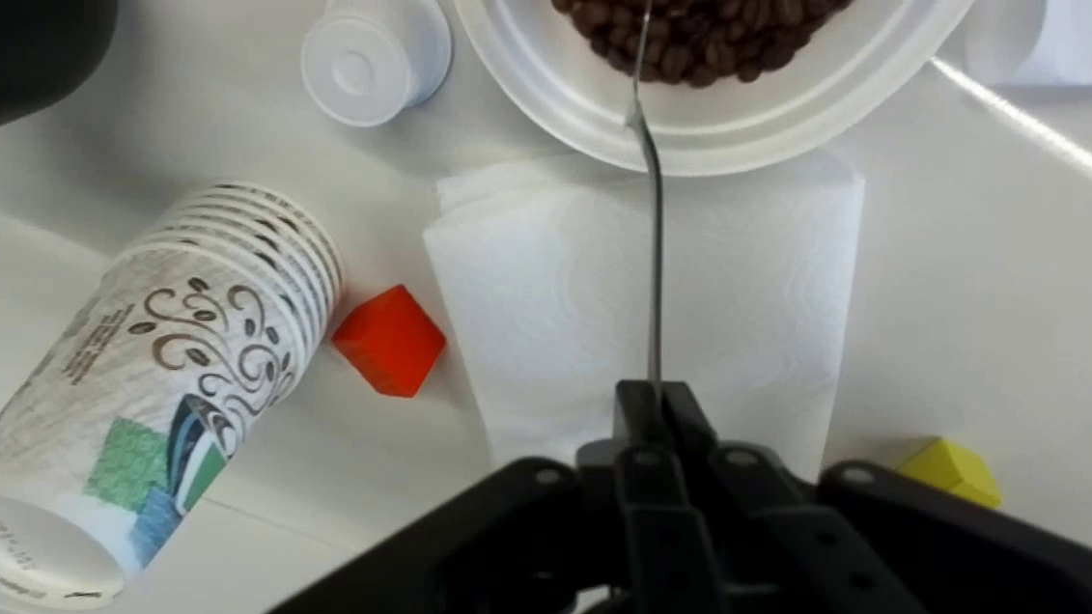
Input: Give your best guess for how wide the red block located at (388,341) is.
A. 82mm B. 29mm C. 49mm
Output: C
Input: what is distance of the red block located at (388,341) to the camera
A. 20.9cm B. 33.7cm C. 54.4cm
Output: B
